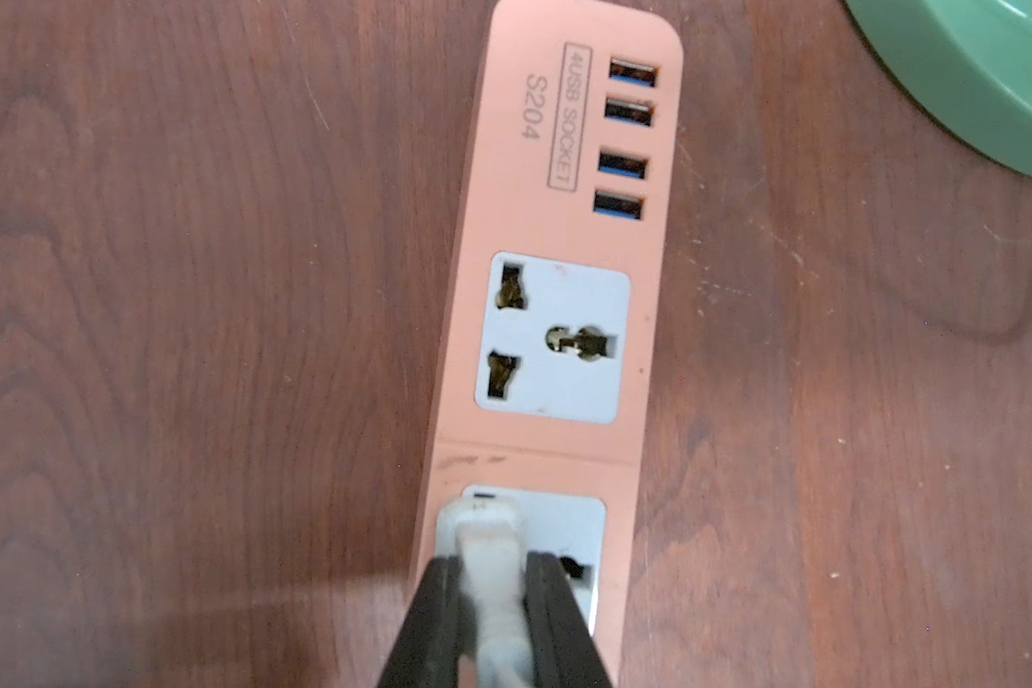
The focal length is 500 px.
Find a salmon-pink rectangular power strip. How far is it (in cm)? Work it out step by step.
Location: (560, 239)
Endpoints: (447, 318), (652, 343)
Size in pixels = sqrt((652 - 447)**2 + (343 - 318)**2) = 207 px
Physical size ~ 4.7 cm
Depth = focal length * physical size / size in pixels = 500 * 4.7 / 207 = 11.4 cm
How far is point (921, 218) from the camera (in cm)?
17.2
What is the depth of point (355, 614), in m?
0.14
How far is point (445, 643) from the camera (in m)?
0.07
